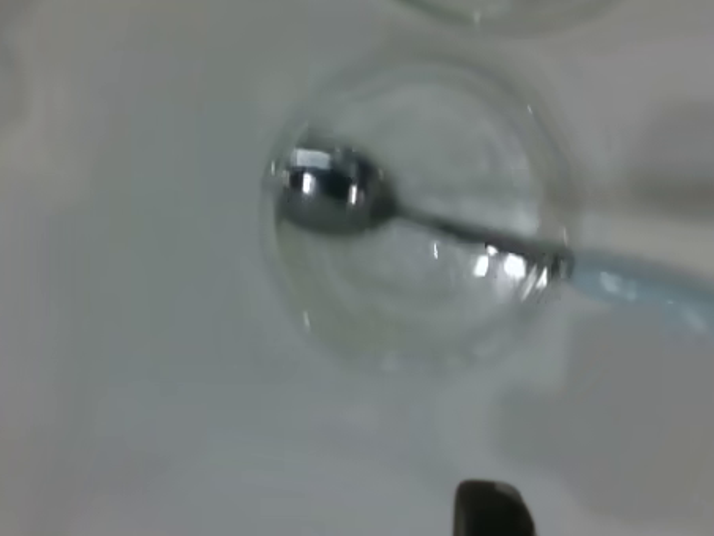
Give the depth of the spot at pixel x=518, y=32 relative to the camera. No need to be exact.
Around 11 inches.

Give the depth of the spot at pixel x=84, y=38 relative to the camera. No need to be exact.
Around 12 inches.

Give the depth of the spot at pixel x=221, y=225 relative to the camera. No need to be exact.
Around 11 inches.

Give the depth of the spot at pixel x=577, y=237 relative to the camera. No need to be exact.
Around 11 inches.

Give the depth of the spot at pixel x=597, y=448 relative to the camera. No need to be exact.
Around 11 inches.

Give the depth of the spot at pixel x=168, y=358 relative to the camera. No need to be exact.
Around 12 inches.

